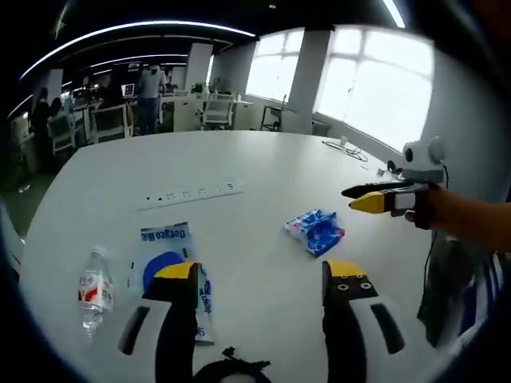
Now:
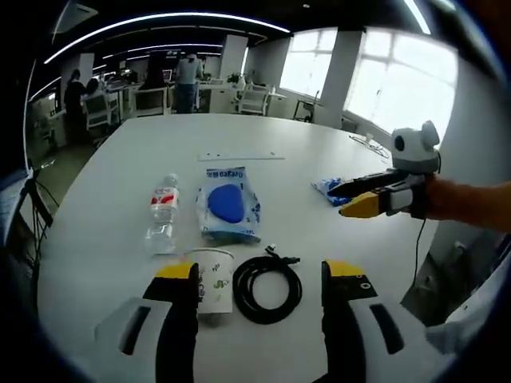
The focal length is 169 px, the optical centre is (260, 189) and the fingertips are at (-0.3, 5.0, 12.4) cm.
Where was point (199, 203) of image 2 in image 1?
[131, 289]
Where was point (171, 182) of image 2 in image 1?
[96, 261]
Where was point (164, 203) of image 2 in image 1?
[89, 301]
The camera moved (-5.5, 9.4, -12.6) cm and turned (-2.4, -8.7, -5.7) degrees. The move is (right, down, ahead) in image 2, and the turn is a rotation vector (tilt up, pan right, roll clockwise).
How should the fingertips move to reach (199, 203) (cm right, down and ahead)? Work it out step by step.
Same point in image 1: (131, 289)
Lens distortion: too large to triangulate
Estimated depth ≈ 32.2 cm
Right of the camera ≈ -12.2 cm
Down from the camera ≈ 2.9 cm
From the fingertips = (right, down, depth) − fingertips = (-12.2, 2.9, 32.2) − (-0.3, 5.0, 12.4) = (-11.9, -2.1, 19.8) cm
Is that point where the fingertips would close? no
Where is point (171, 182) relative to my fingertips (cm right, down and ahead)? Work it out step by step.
Same point in image 1: (96, 261)
Lens distortion: too large to triangulate
Estimated depth ≈ 30.8 cm
Right of the camera ≈ -18.0 cm
Down from the camera ≈ -1.4 cm
From the fingertips = (right, down, depth) − fingertips = (-18.0, -1.4, 30.8) − (-0.3, 5.0, 12.4) = (-17.7, -6.4, 18.4) cm
Is that point where the fingertips would close? no
